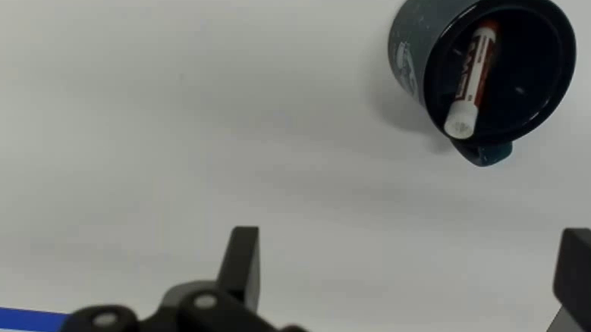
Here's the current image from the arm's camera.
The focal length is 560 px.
What's the spatial distance between the point at <451, 55> and the worktop at <130, 160> (centimetres)? Return JSON. -> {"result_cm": 25.6}
Is the worktop at <130, 160> nearer to the camera than the marker at <474, 80>, or the other way round? Return JSON. -> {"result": "marker"}
Verify: the point at <154, 325> has smaller depth from the camera than the point at <419, 174>. Return JSON. -> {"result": true}
